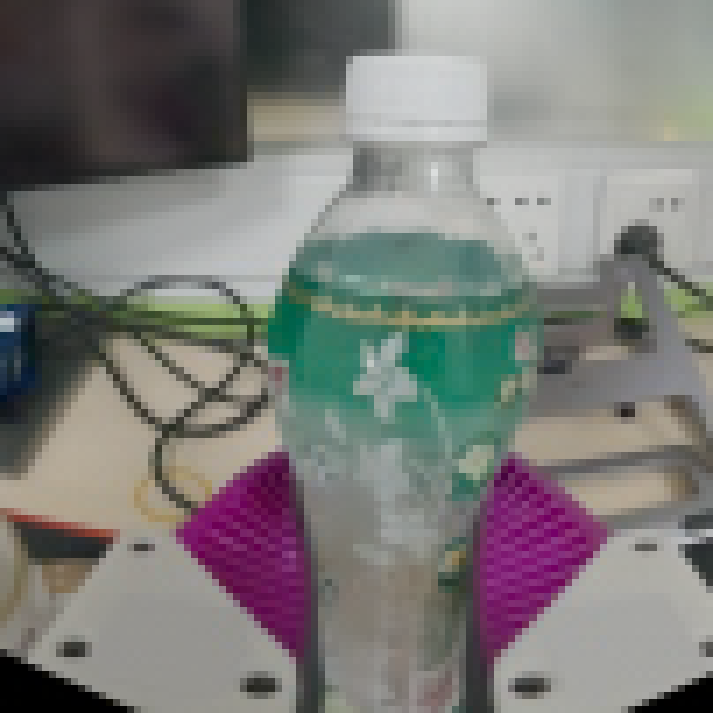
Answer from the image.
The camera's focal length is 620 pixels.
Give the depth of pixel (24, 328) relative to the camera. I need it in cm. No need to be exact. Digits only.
39
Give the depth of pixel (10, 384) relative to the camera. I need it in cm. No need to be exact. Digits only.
37
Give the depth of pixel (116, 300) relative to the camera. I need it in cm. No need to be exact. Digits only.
47
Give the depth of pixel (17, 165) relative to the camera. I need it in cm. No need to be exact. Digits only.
33
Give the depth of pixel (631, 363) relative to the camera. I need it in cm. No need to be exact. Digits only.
34
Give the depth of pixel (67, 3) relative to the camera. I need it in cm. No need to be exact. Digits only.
29
